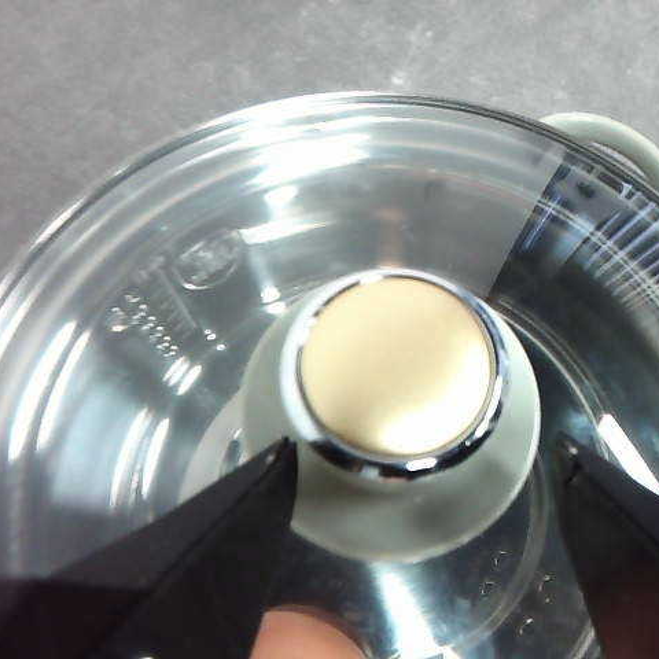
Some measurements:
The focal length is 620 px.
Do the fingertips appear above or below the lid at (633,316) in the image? Below
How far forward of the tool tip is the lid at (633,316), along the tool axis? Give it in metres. Approximately 0.093 metres
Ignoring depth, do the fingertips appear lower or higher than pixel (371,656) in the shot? Higher
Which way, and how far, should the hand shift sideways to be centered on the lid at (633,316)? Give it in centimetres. 7.4 centimetres right
